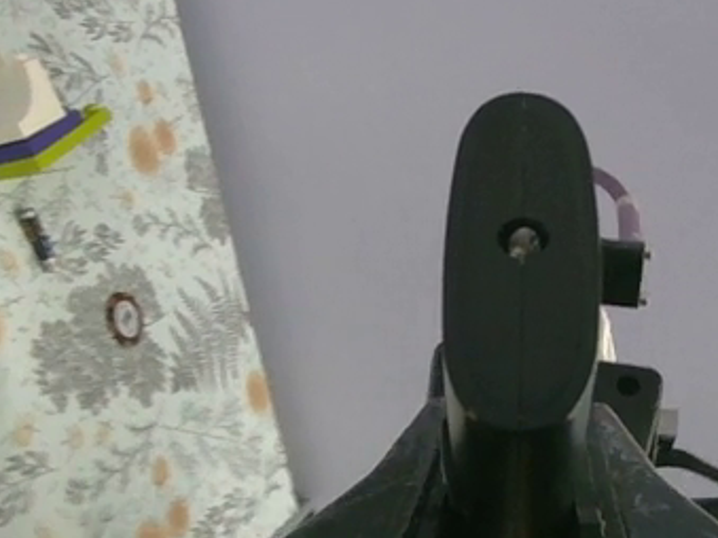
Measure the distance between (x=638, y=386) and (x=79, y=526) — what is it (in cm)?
43.2

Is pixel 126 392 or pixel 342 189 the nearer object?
pixel 126 392

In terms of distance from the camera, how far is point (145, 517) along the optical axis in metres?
0.671

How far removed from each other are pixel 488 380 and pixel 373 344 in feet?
2.631

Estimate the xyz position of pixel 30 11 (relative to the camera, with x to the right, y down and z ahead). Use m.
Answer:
(-0.215, -0.173, 0.670)

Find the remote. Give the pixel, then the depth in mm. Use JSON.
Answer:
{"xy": [34, 236], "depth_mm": 626}

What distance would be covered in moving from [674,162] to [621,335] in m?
0.164

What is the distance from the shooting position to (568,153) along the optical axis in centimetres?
8.6

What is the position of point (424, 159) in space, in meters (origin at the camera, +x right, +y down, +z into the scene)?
(0.063, -0.100, 0.843)

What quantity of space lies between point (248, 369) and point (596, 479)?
77.5 centimetres

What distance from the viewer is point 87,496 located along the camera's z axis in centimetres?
62.1

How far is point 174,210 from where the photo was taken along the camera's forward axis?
79.0cm

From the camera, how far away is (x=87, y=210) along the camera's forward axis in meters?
0.683

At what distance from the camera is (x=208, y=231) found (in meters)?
0.838

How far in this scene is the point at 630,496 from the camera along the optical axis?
3.61 inches

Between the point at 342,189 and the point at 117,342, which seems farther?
the point at 342,189

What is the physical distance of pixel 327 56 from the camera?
858 mm

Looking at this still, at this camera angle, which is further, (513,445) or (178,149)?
(178,149)
